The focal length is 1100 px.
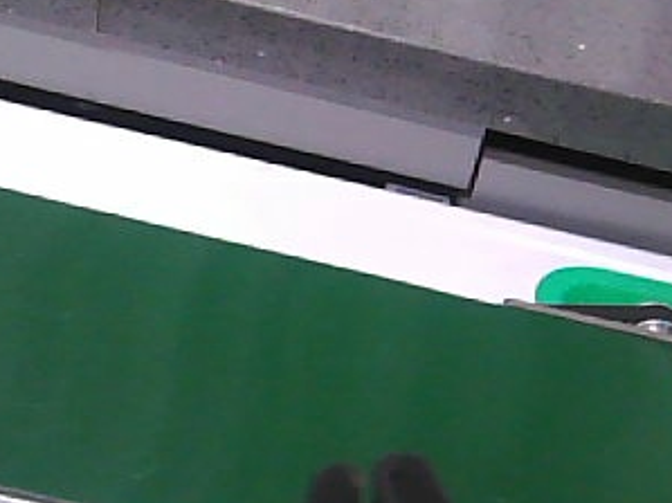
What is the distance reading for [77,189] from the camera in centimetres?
58.2

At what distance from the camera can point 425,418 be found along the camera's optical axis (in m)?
0.390

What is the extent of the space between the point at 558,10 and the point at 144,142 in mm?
258

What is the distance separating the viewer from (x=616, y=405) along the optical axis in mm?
412

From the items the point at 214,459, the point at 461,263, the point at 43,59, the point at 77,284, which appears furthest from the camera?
the point at 43,59

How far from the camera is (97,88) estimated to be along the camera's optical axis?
639 millimetres

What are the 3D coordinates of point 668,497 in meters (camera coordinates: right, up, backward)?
(0.114, -0.084, -0.378)

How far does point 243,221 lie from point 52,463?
26.0 centimetres

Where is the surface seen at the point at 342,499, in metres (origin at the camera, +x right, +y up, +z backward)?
(0.001, -0.023, -0.102)

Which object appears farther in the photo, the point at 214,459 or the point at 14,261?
the point at 14,261

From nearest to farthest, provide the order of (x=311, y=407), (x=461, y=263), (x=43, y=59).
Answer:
(x=311, y=407)
(x=461, y=263)
(x=43, y=59)

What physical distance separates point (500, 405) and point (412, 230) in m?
0.221

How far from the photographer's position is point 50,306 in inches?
15.87

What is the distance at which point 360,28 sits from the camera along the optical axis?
58.9 cm

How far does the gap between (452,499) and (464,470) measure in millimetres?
15

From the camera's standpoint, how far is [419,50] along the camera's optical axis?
587mm

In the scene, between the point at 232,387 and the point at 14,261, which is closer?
the point at 232,387

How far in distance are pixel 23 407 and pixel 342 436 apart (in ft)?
0.344

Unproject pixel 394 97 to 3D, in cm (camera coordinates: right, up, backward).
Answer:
(3.2, 8.5, -60.6)

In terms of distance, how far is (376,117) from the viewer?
625 mm

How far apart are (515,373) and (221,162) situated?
26.9 centimetres

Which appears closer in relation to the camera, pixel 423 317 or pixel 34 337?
pixel 34 337

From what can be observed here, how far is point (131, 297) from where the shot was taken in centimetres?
41.5
